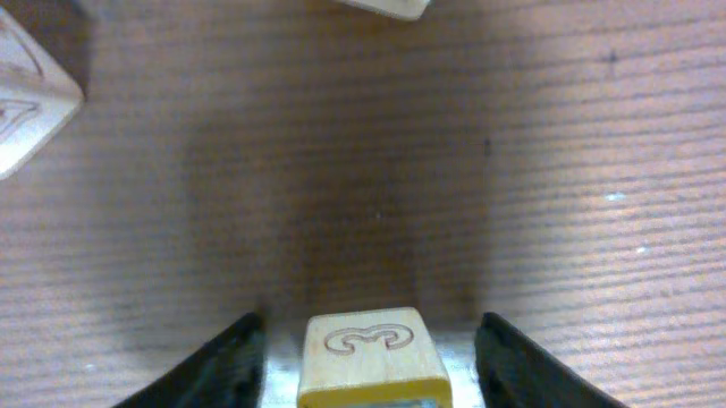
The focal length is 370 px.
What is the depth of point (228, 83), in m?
0.087
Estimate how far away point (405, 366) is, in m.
0.074
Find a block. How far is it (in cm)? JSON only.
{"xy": [371, 360], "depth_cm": 7.7}
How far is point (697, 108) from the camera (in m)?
0.096
